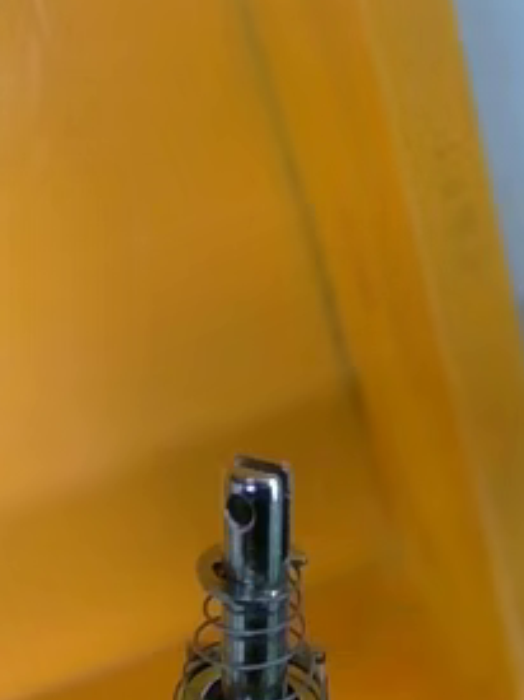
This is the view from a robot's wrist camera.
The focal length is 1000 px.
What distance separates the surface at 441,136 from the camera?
17 cm

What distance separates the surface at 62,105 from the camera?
22 cm

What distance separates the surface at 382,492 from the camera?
26 cm

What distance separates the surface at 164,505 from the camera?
25 cm

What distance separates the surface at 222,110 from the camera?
22 cm

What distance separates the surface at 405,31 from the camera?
16 cm

